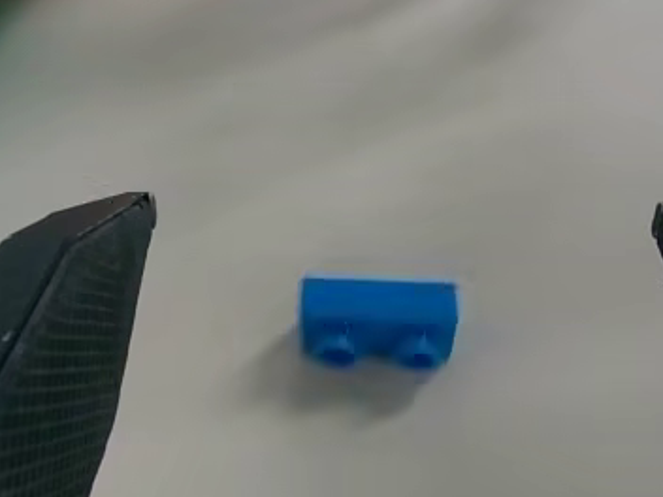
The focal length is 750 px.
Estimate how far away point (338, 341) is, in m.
0.16
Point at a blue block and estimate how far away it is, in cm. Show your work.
Position in the image: (377, 320)
Edges: (298, 318), (456, 327)
Apparent span = sqrt((456 - 298)^2 + (327 - 318)^2) = 158 px
Physical span: about 3.4 cm
Depth = focal length * physical span / apparent span = 750 * 3.4 / 158 = 16.1 cm
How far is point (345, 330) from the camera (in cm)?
16.0
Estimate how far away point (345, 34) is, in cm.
23.6
